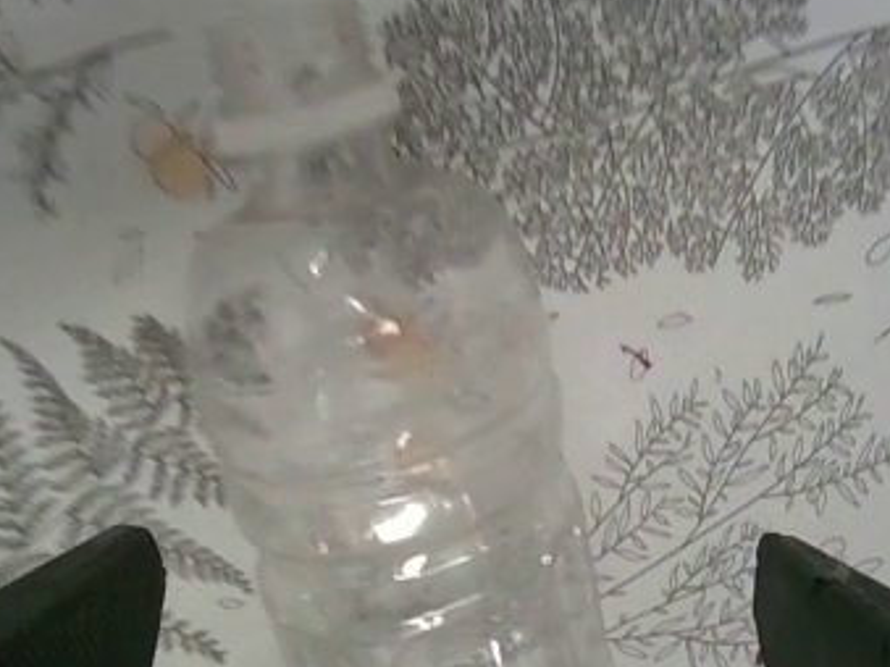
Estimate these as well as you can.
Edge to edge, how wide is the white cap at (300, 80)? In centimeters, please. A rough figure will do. 3
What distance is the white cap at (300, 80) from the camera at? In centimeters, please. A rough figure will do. 20
